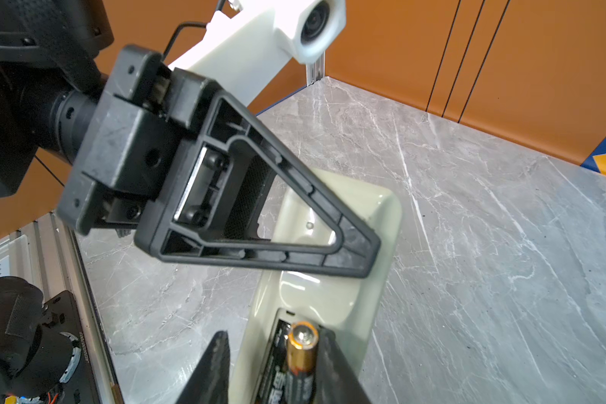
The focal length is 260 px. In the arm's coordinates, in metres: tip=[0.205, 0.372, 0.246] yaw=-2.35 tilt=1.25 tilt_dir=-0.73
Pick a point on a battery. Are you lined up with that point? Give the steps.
Battery: at (302, 334)
Spot straight below the gripper: (278, 352)
Error right in the image ≈ 0.011 m
Error up in the image ≈ 0.001 m
Image right, in the arm's axes = (cos(yaw), sin(yaw)) = (cos(-2.35), sin(-2.35)) = (-0.703, -0.711)
Image up, in the arm's axes = (-sin(yaw), cos(yaw)) = (0.711, -0.703)
Move = error right × image right + error up × image up = 0.011 × (-0.703, -0.711) + 0.001 × (0.711, -0.703) = (-0.007, -0.009) m
New position = tip + move = (0.205, 0.372) + (-0.007, -0.009) = (0.198, 0.363) m
Distance to move = √((-0.007)² + (-0.009)²) = 0.011 m
Lined up (within 0.02 m)? 0.011 < 0.02, so yes
